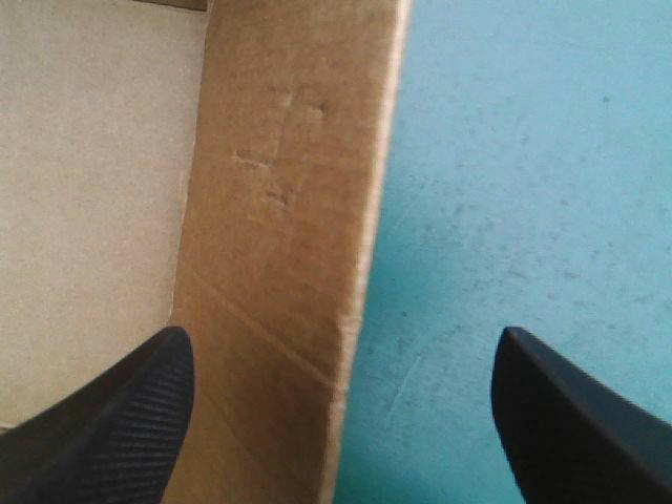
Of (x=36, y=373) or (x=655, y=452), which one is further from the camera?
(x=36, y=373)

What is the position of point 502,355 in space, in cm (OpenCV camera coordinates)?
(3.7, 2.8, 11.5)

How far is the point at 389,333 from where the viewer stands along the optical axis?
0.21 meters

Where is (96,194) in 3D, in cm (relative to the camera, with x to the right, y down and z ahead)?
(-9.5, -1.3, 20.8)

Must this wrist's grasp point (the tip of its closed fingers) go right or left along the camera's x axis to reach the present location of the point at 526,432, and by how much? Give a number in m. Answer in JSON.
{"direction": "right", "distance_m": 0.036}

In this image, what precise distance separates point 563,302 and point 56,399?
20.8 cm

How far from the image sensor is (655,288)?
8.16 inches

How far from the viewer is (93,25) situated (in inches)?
8.08

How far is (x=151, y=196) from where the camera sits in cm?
20.8

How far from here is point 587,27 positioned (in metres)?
0.20

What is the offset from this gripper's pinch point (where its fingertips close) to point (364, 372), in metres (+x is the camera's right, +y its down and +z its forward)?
(0.011, 0.027, 0.089)

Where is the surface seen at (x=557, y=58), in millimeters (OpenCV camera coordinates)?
(87, -66, 205)

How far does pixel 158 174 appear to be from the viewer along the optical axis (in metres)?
0.21

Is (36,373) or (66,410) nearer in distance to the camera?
(66,410)

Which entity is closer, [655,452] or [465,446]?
[655,452]

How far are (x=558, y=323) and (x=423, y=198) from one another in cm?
7.3

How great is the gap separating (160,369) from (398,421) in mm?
136

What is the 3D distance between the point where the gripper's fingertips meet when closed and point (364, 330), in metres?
0.09

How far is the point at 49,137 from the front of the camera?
20.7cm

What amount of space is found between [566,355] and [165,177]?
0.575 ft

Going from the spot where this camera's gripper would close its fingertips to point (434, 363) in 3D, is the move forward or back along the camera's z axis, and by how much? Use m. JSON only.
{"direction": "forward", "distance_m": 0.088}

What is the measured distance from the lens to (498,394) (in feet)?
0.39

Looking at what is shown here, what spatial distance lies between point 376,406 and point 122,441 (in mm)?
141

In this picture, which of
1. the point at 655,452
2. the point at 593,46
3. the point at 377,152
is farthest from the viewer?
the point at 593,46

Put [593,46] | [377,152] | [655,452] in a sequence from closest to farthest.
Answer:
[655,452]
[377,152]
[593,46]

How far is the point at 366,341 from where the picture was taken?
21.1 cm

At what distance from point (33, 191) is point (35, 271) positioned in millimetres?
32
